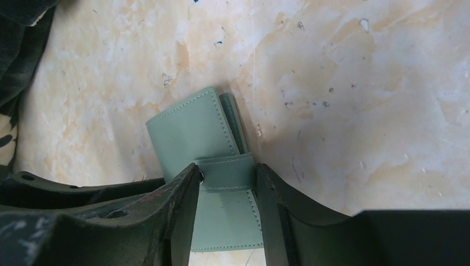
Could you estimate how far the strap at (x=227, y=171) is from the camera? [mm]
148 mm
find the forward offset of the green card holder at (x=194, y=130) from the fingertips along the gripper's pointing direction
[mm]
25 mm
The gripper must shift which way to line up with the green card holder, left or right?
left
